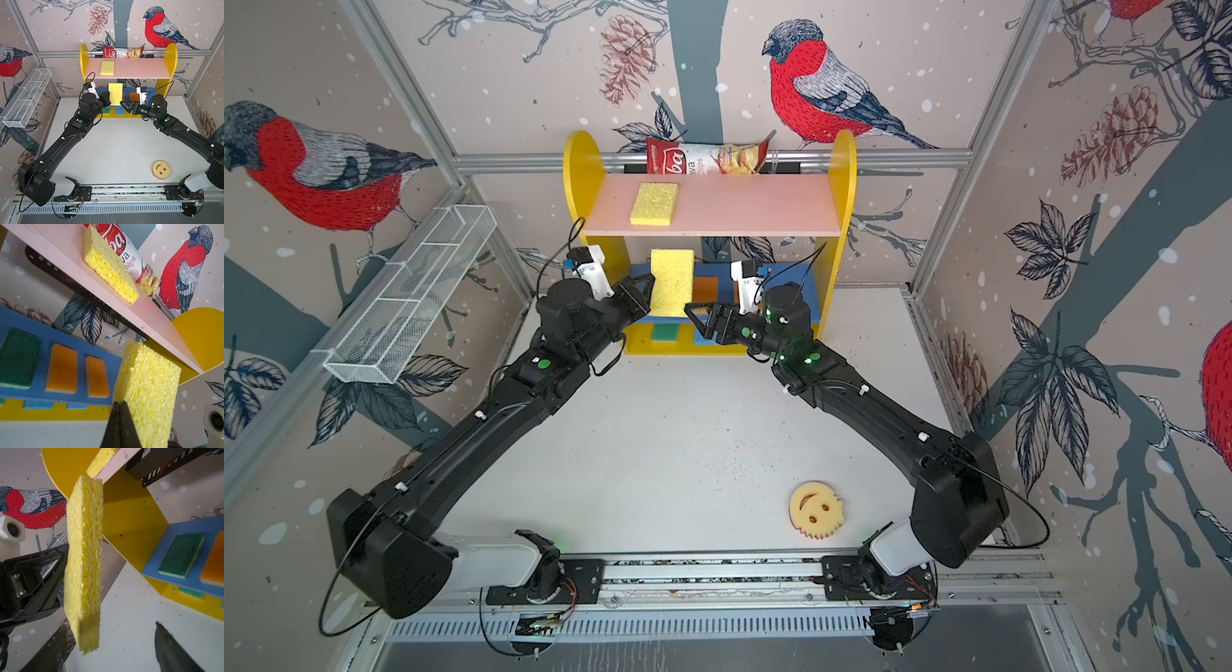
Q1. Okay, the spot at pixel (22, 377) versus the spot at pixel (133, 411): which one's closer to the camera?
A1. The spot at pixel (133, 411).

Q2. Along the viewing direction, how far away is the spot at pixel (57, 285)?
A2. 42.4 centimeters.

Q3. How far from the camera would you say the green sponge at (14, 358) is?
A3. 27.3 centimeters.

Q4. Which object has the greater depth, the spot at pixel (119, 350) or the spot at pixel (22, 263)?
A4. The spot at pixel (119, 350).

